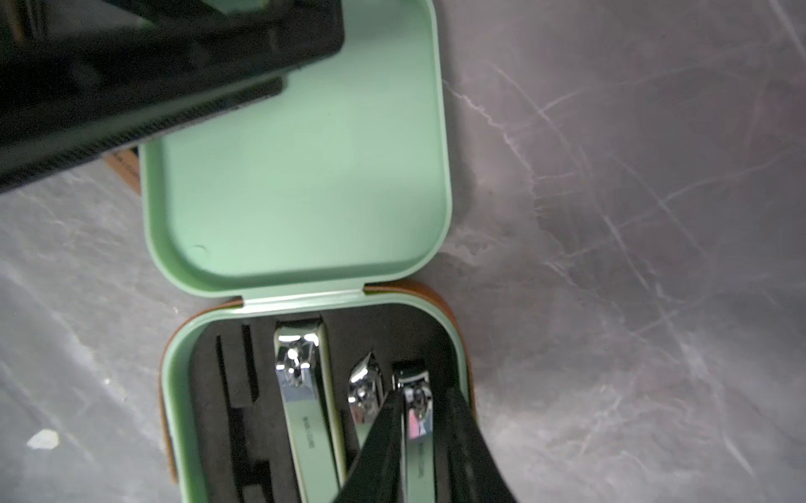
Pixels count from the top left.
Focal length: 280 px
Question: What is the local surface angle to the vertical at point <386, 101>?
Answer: about 82 deg

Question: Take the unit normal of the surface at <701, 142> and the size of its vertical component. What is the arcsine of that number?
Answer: about 90 deg

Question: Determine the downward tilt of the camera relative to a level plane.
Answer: about 84 deg

